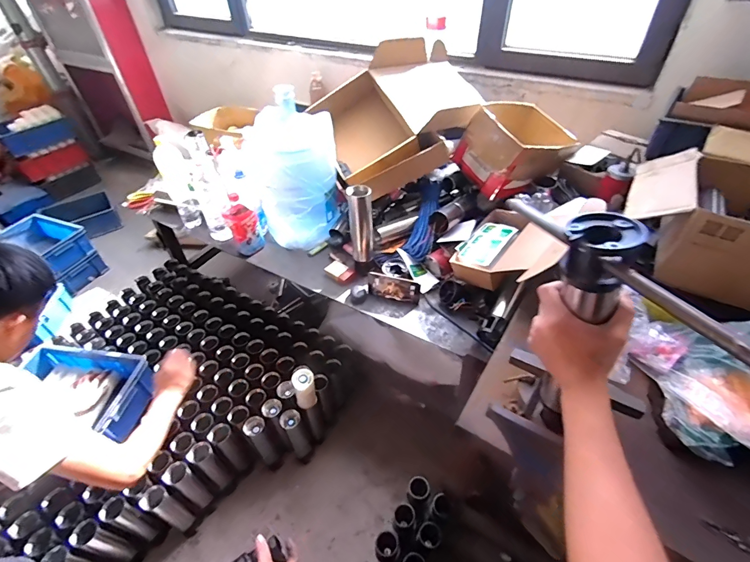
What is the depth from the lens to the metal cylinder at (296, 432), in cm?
133.4
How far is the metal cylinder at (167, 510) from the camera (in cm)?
117.4
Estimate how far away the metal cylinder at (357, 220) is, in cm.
115.8
